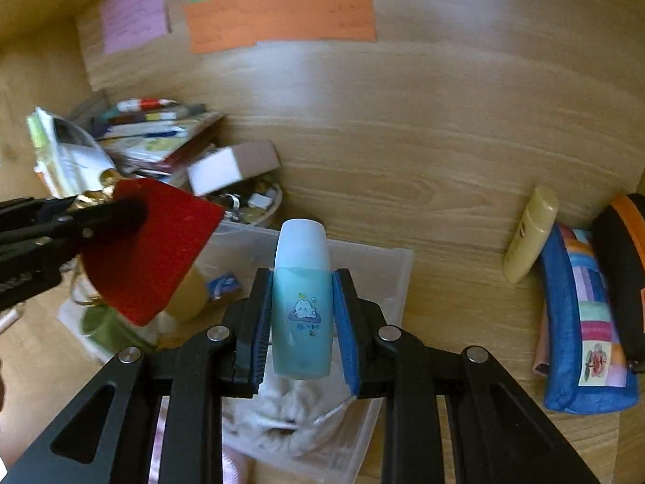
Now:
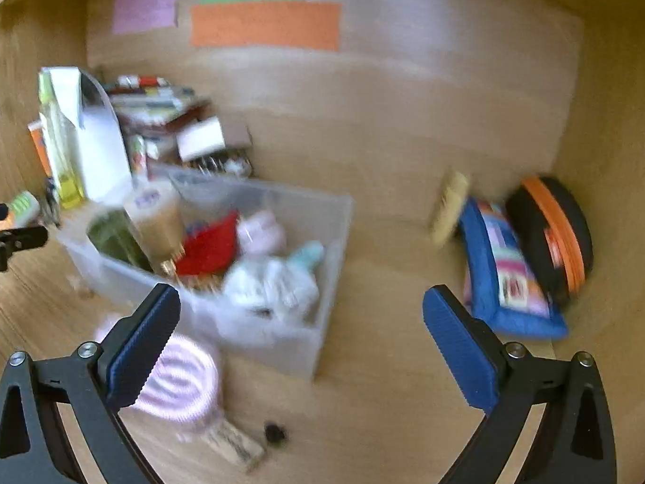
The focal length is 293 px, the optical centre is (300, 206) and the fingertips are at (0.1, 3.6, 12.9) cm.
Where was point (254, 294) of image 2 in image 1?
[277, 413]
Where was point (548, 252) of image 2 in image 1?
[641, 315]
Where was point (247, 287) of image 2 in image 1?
[268, 407]
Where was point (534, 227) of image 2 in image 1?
[627, 277]
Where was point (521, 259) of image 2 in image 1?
[608, 316]
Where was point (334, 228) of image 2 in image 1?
[389, 284]
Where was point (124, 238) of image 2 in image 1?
[124, 329]
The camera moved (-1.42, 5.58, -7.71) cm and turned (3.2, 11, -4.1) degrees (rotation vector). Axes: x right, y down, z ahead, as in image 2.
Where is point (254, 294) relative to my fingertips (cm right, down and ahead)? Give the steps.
Match in image 1: (277, 413)
Lens distortion: too large to triangulate
Depth by eye ≈ 19.8 cm
Right of the camera ≈ -3.2 cm
Down from the camera ≈ 6.2 cm
From the fingertips = (right, down, depth) − fingertips = (-3.2, 6.2, 19.8) − (0.1, 3.6, 12.9) = (-3.3, 2.6, 6.9) cm
Between the fingers? no
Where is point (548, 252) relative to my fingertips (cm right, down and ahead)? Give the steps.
Match in image 1: (641, 315)
Lens distortion: too large to triangulate
Depth by eye ≈ 19.7 cm
Right of the camera ≈ 23.2 cm
Down from the camera ≈ 4.3 cm
From the fingertips = (right, down, depth) − fingertips = (23.2, 4.3, 19.7) − (0.1, 3.6, 12.9) = (23.1, 0.7, 6.8) cm
Between the fingers? no
